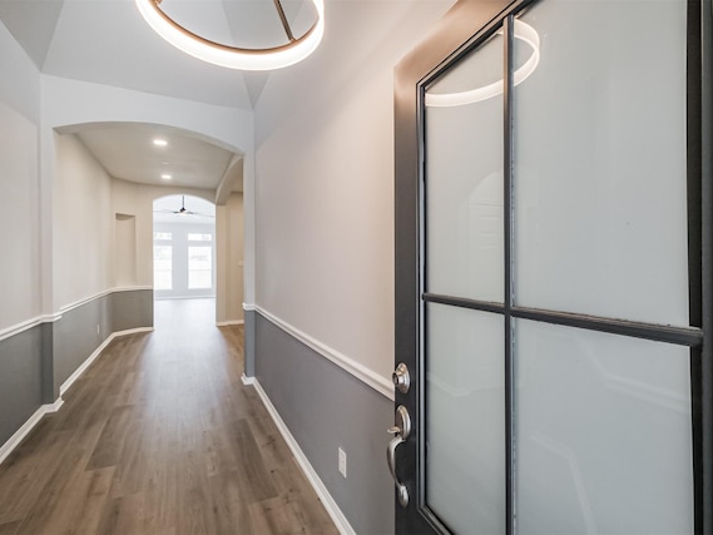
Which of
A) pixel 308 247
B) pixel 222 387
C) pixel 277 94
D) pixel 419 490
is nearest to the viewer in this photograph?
pixel 419 490

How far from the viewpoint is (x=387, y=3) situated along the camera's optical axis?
1.27 m

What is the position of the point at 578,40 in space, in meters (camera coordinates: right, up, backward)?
(0.37, 0.38, -0.58)

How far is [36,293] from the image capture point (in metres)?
2.79

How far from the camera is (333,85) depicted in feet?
5.60

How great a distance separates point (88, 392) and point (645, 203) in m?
4.48

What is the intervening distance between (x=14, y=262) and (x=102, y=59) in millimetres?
1794

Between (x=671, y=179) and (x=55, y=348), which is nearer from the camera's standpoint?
(x=671, y=179)

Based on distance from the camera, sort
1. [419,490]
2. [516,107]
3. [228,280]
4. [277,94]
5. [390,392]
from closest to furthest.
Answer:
[516,107], [419,490], [390,392], [277,94], [228,280]

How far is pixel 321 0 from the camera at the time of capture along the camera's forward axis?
1.04m

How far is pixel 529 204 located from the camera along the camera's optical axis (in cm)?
65

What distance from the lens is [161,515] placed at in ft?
5.76

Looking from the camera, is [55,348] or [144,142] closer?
[55,348]

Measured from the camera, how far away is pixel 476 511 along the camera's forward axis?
76 centimetres

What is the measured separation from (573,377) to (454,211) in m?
0.42

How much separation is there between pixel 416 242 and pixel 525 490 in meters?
0.56

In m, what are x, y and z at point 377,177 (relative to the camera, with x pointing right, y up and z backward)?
(0.08, 0.36, -1.35)

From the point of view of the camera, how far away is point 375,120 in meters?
1.36

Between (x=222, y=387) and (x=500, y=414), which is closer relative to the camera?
(x=500, y=414)

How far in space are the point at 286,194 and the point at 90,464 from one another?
2.25 m

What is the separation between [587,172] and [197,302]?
12.1m

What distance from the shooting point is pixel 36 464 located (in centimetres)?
218

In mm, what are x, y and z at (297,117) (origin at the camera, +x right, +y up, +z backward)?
(-401, 1014, -2261)
